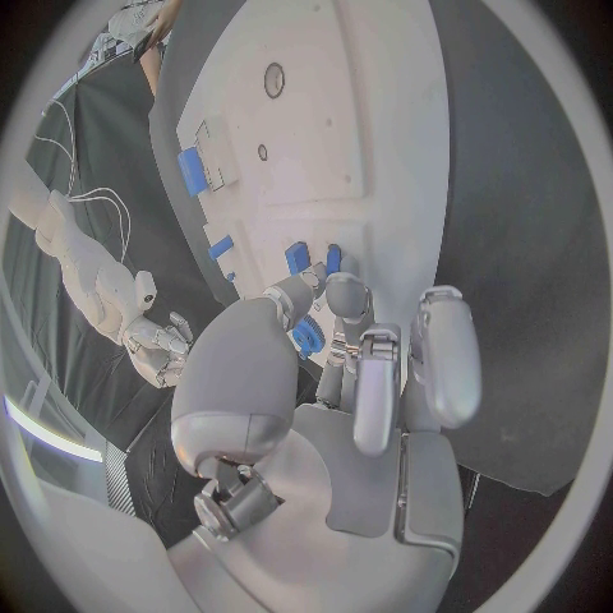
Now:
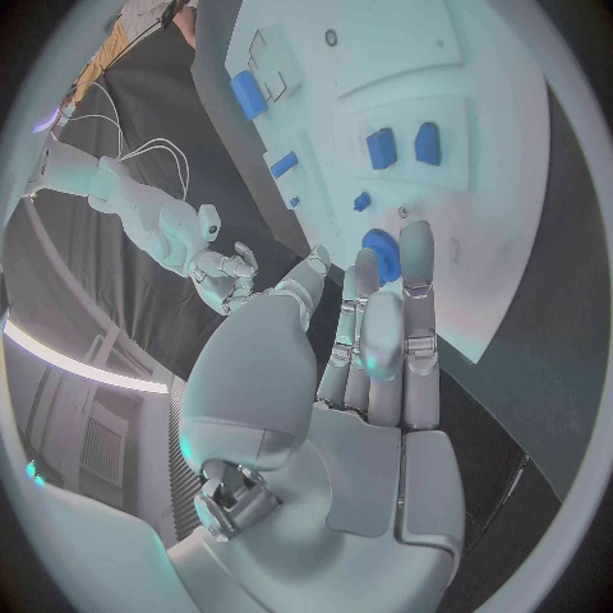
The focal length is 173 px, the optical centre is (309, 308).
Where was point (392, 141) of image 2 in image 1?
[307, 253]
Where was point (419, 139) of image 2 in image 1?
[326, 257]
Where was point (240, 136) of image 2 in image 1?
[185, 201]
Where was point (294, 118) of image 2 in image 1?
[232, 207]
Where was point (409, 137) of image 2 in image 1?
[319, 253]
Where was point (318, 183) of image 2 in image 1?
[250, 268]
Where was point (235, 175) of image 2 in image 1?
[177, 231]
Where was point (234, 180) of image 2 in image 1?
[176, 236]
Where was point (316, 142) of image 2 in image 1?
[249, 233]
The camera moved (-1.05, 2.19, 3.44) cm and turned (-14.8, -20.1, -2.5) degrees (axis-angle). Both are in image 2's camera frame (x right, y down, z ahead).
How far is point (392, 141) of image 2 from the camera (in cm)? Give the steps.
Same point in image 1: (307, 253)
Lens distortion: too large to triangulate
Estimated depth ≈ 10.0 cm
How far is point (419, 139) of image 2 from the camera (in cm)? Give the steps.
Same point in image 1: (326, 257)
Lens distortion: too large to triangulate
Estimated depth ≈ 7.6 cm
